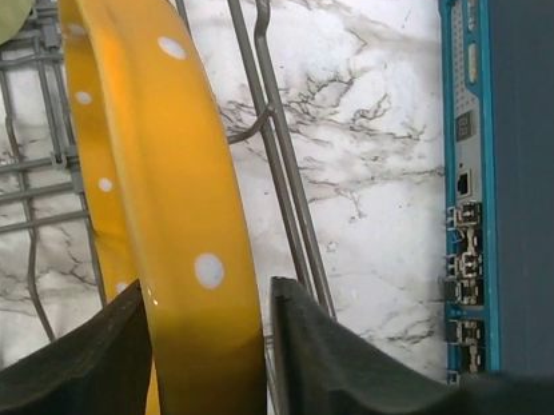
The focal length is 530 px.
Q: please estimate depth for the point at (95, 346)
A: Roughly 9.4 cm.
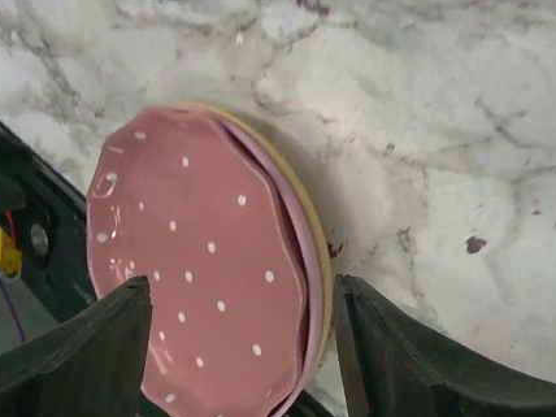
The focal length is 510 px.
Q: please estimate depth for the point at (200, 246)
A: Roughly 30.1 cm.
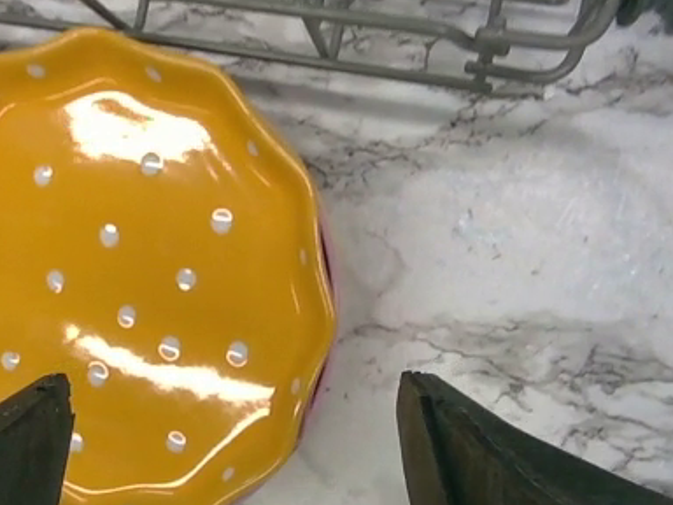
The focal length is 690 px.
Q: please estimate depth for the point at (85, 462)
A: Roughly 26.5 cm.
